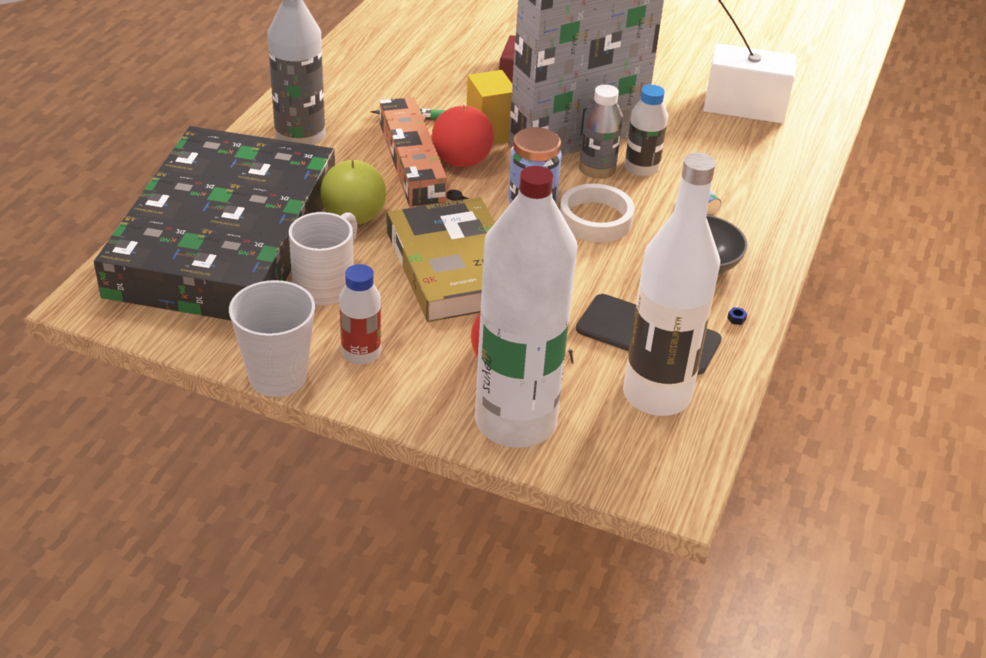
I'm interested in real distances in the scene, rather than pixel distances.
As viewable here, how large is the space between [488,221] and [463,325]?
0.165 meters

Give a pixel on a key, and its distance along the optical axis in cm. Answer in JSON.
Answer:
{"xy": [455, 195], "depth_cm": 167.5}

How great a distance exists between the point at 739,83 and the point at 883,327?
3.392 feet

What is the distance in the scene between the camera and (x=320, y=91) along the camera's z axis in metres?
1.711

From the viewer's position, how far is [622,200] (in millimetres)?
1657

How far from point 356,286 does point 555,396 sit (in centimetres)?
24.0

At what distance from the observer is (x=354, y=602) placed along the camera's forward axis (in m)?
2.098

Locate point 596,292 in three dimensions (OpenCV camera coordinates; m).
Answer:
(0.123, -0.044, 1.545)

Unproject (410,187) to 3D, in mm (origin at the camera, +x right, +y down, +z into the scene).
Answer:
(-105, -178, 1637)

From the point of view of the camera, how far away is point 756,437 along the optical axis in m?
2.425

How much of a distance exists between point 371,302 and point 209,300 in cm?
20.5

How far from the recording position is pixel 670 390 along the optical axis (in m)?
1.368

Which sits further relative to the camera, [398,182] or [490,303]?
[398,182]

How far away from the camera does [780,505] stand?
2.299 m

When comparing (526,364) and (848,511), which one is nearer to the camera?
(526,364)

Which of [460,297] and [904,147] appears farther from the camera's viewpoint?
[904,147]

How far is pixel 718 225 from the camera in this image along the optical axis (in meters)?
1.613

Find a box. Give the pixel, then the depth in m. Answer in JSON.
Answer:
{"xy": [212, 222], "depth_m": 1.520}

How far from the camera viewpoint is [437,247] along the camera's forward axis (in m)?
1.544
